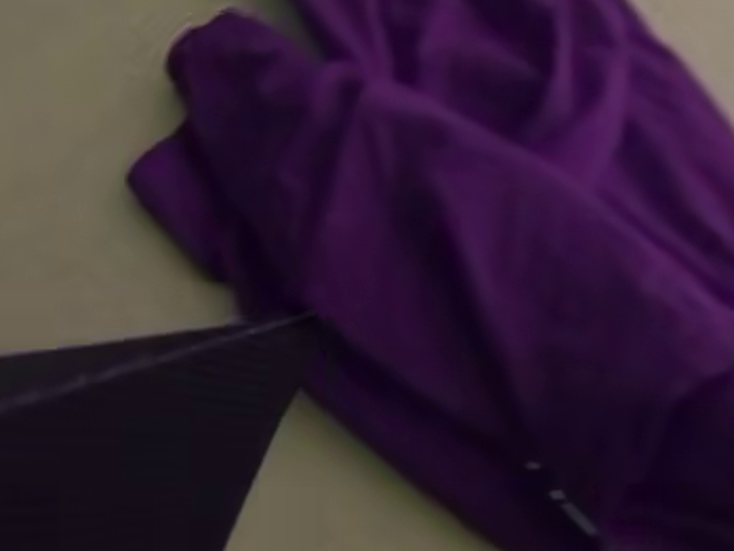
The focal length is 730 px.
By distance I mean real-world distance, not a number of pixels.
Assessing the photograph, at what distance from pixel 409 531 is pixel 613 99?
21.7 cm

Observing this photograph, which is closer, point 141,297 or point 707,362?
point 707,362

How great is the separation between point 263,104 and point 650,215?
0.609ft

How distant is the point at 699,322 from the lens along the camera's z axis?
0.241 metres

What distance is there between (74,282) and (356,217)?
169 mm

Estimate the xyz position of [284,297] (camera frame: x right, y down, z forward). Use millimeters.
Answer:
(-36, 10, 312)

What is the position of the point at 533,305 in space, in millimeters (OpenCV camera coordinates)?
(60, 12, 260)

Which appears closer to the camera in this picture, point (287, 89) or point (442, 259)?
point (442, 259)

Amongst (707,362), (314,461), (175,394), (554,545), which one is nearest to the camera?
(175,394)

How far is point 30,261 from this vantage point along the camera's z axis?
368mm

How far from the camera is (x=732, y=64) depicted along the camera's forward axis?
356 millimetres

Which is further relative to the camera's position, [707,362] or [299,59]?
[299,59]

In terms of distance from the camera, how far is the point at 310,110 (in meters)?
0.313

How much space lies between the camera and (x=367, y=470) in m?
0.304

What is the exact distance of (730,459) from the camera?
8.99 inches

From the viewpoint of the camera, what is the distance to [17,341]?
1.150ft

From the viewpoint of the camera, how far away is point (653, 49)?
347 millimetres

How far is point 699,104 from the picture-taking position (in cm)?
33.0

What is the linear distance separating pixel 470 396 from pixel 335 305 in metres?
0.063

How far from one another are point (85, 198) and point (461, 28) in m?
0.225

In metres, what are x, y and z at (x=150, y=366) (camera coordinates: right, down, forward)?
(-0.024, 0.010, 0.076)

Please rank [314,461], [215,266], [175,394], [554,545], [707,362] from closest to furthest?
[175,394]
[707,362]
[554,545]
[314,461]
[215,266]

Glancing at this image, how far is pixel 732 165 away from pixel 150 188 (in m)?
0.289
